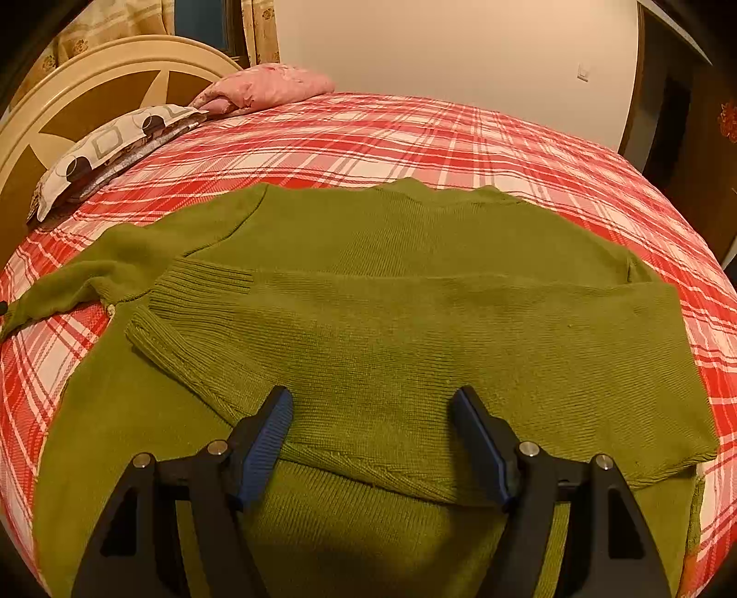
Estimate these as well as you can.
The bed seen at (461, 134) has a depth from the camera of 43.7 cm.
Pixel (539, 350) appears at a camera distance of 12.6 cm.
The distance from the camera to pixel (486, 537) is 7.5 cm.
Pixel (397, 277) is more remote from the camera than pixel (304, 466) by 6.4 cm.
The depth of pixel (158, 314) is 13.5 cm.
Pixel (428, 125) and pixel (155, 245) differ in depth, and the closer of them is pixel (155, 245).
